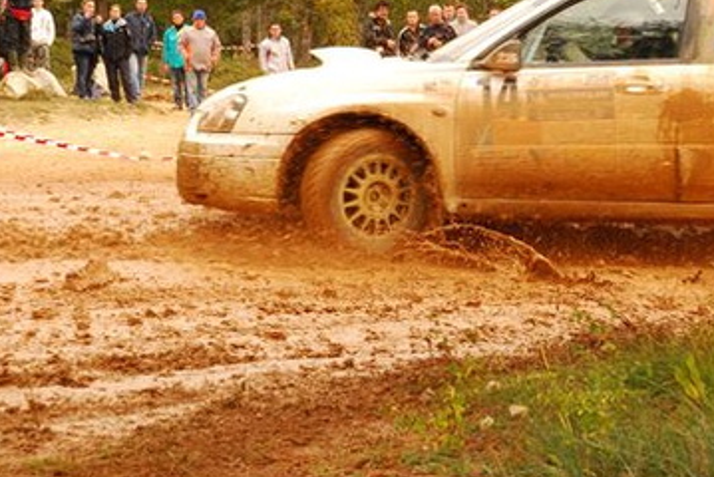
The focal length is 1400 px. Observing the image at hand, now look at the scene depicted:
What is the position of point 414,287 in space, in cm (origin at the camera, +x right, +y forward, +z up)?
(32, 776, -27)

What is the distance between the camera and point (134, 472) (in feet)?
14.8

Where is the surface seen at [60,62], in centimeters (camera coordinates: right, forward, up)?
(-1193, 5601, 709)

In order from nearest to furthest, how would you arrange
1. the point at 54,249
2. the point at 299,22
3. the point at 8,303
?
the point at 8,303 → the point at 54,249 → the point at 299,22

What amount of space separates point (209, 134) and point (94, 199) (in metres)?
3.12

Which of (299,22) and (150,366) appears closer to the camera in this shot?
(150,366)

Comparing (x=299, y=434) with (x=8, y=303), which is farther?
(x=8, y=303)

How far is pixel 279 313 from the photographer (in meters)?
7.11

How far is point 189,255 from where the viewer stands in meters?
8.83

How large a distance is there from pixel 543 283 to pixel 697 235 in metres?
1.82

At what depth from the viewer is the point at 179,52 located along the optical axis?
27.1 m

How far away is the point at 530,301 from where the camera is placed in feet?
24.5

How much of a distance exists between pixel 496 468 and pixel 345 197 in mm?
4323

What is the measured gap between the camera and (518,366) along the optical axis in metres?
5.79

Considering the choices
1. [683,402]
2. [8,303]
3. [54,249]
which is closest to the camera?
[683,402]

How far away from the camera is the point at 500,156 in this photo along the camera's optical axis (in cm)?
822

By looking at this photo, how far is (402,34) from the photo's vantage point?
23.3 meters

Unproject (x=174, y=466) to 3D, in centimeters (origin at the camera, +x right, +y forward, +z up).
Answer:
(-59, 456, -73)

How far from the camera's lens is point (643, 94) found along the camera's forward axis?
8.10 meters

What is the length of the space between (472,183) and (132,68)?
19406 mm

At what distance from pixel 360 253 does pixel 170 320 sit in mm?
1769

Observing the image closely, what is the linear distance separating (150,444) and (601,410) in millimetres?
1524

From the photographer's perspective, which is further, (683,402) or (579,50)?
(579,50)
